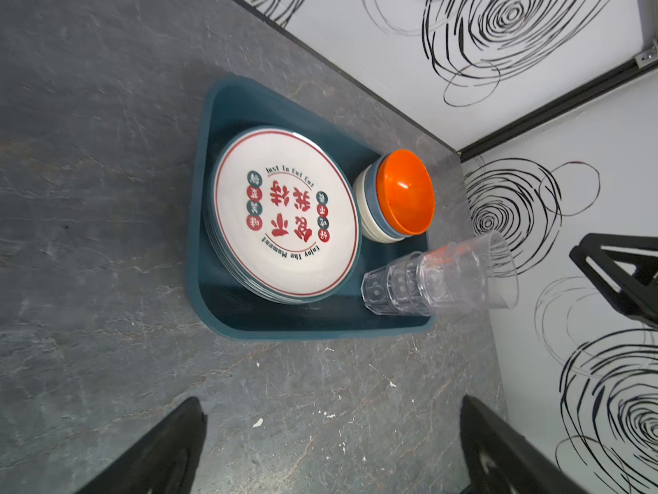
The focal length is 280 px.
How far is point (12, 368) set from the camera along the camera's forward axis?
7.72 inches

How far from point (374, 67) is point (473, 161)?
456 mm

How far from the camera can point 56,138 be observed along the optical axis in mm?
241

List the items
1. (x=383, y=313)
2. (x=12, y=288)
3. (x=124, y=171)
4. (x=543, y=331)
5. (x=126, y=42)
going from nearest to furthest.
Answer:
(x=12, y=288), (x=124, y=171), (x=126, y=42), (x=383, y=313), (x=543, y=331)

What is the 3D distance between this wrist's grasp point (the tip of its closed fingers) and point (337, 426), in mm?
299

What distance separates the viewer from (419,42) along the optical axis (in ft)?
1.747

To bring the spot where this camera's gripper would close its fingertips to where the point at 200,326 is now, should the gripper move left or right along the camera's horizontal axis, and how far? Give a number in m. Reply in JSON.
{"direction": "left", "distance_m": 0.129}

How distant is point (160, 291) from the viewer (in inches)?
10.31

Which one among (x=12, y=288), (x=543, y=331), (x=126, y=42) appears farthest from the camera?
(x=543, y=331)

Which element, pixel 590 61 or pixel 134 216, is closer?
pixel 134 216

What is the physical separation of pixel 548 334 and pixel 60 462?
0.848 m

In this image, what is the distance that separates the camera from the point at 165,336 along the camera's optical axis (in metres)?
0.256

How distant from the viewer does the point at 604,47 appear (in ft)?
1.829

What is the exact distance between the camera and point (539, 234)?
0.692 m

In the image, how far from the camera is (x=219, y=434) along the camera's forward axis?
0.264 meters

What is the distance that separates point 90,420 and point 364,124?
21.25 inches

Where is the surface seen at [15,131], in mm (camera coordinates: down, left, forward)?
(-86, 251, 226)

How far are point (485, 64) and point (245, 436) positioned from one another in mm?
749

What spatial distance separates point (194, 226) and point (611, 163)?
0.844 m

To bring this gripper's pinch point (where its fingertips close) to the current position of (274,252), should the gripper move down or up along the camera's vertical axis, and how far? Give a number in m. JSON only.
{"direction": "up", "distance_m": 0.046}

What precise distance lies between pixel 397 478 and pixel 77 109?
0.551 m

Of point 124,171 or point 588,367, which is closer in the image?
point 124,171

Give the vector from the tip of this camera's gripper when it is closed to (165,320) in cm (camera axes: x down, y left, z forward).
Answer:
(1.1, 15.3, 16.6)

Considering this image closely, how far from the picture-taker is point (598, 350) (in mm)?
580

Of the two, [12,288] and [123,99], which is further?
[123,99]

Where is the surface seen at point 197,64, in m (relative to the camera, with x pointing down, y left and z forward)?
(-0.207, 0.160, 0.341)

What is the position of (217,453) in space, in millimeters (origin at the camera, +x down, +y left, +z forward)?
(182, 105, 259)
